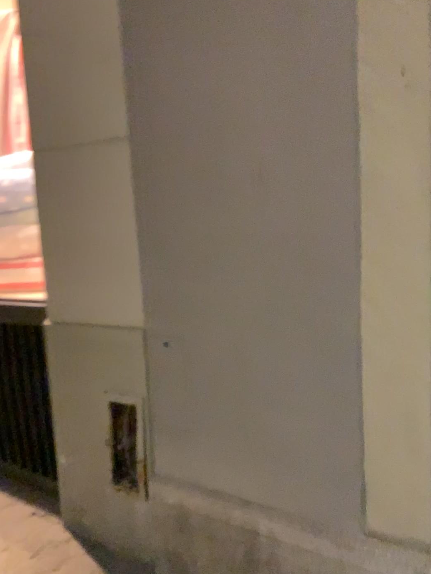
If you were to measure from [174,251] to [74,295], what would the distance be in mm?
429

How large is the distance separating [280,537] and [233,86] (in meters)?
1.11

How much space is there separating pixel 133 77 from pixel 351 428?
3.59 ft

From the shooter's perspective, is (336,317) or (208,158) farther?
(208,158)

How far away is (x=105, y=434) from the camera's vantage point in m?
2.04

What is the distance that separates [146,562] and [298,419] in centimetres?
76

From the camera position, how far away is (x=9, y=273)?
2700 mm

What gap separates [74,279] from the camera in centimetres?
206

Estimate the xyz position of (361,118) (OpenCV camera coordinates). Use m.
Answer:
(0.31, -0.36, 1.43)

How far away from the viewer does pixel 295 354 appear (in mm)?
1590

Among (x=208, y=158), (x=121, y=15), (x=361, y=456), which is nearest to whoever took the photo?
(x=361, y=456)

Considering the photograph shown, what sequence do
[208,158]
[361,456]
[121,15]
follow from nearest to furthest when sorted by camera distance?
[361,456] < [208,158] < [121,15]

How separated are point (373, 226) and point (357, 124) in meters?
0.22

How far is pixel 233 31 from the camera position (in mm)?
1614

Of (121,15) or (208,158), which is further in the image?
(121,15)

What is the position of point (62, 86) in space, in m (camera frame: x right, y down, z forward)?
(-0.45, -0.59, 1.99)

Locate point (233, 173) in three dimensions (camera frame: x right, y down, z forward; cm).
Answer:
(4, -28, 166)

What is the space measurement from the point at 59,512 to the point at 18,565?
26cm

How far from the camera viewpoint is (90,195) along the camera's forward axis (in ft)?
6.51

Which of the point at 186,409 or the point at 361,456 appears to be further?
the point at 186,409

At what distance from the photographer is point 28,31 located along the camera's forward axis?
194cm

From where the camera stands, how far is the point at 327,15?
1.46 meters

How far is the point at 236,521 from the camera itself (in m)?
1.72
